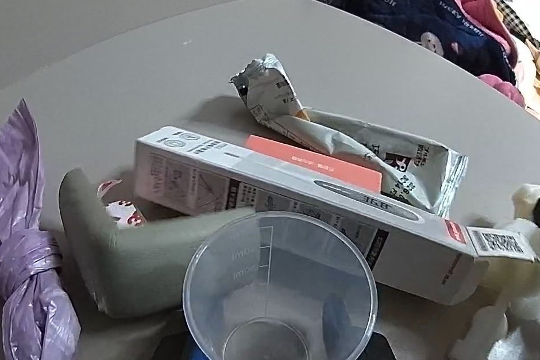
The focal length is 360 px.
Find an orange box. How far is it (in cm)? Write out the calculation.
Position in the image: (366, 177)
Edge pixels: (248, 138), (381, 183)
Size in pixels = sqrt((381 - 248)^2 + (183 - 138)^2) = 140 px
Physical size ≈ 6.5 cm
Depth = focal length * physical size / size in pixels = 360 * 6.5 / 140 = 16.7 cm
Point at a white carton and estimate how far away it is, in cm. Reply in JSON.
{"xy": [421, 253], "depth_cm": 12.4}
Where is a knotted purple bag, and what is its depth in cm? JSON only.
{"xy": [41, 336], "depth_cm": 9.4}
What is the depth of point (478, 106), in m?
0.264
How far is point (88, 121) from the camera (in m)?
0.191
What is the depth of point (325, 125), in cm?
19.3
